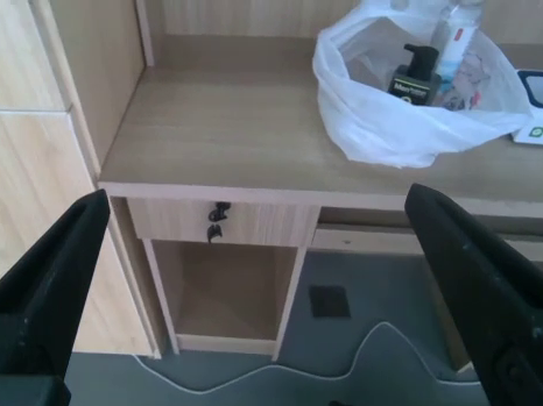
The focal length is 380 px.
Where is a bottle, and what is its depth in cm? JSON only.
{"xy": [459, 22], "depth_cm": 50.2}
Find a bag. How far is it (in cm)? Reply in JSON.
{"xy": [392, 133], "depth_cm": 46.5}
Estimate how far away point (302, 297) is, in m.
1.045
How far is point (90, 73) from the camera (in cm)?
45.3
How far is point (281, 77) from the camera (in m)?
0.652
